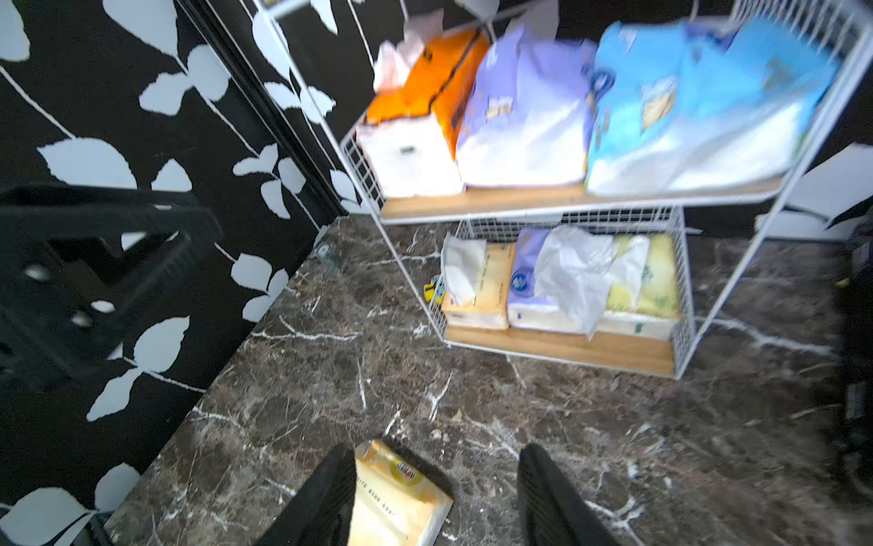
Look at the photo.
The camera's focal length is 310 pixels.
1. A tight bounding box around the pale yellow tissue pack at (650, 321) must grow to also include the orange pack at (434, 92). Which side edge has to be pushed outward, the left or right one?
left
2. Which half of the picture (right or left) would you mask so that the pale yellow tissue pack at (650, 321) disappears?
right
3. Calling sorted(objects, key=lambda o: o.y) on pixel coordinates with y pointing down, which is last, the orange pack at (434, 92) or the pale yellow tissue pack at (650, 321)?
the pale yellow tissue pack
